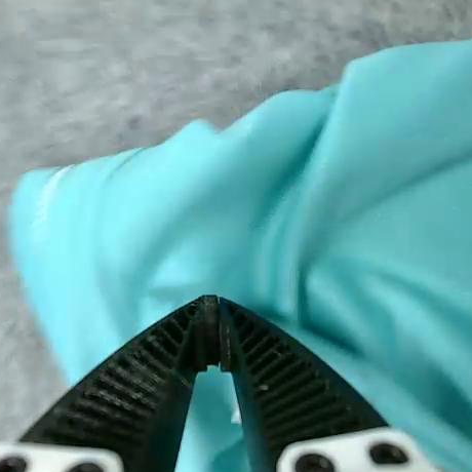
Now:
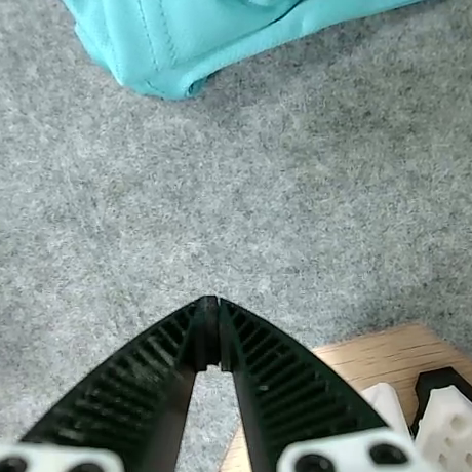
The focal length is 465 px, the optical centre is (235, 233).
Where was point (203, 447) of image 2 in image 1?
out of view
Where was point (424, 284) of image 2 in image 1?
out of view
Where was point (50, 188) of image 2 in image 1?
hidden
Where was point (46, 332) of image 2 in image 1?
out of view
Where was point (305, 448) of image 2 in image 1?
on the gripper
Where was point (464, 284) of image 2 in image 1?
out of view
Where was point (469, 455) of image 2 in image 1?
out of view
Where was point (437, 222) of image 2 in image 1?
out of view
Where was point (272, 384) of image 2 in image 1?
on the gripper
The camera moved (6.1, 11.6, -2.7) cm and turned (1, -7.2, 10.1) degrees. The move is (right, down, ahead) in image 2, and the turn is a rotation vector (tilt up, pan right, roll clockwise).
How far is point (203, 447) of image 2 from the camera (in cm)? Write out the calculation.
Same point in image 1: out of view, so can't triangulate
Estimated depth ≈ 21.5 cm
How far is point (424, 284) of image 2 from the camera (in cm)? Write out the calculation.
Same point in image 1: out of view, so can't triangulate
Estimated depth ≈ 18.3 cm
